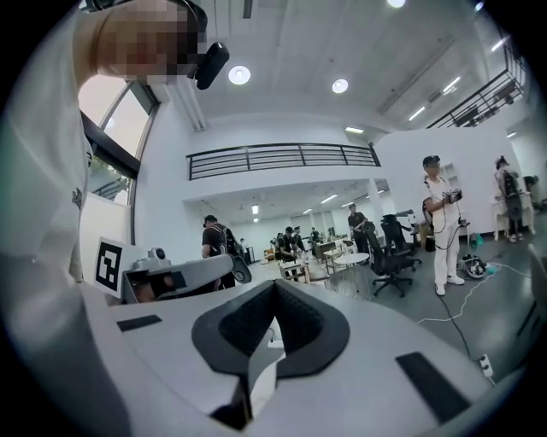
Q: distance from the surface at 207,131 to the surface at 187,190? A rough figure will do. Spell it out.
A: Two hundred fifteen centimetres
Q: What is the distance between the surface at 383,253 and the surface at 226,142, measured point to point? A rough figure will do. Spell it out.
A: Four hundred thirty-six centimetres
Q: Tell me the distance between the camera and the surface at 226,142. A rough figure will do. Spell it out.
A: Three hundred twenty-eight centimetres
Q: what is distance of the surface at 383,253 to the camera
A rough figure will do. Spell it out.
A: One hundred forty-eight centimetres
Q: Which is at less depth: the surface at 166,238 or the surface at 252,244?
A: The surface at 166,238
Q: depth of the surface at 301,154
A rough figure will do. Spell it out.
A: Three hundred forty centimetres
